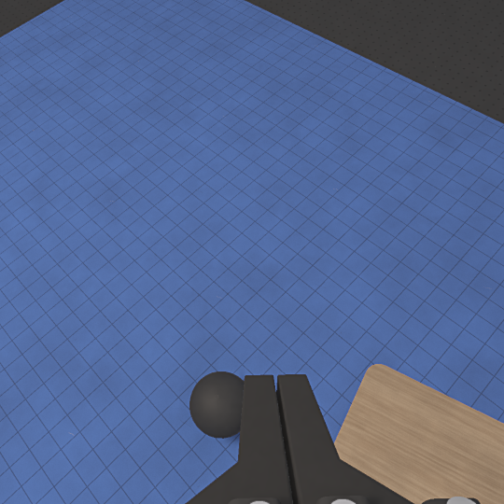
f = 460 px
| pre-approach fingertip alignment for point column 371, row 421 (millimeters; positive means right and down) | [126, 263] |
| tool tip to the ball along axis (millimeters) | 213 |
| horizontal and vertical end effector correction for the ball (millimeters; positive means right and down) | [-12, 225] |
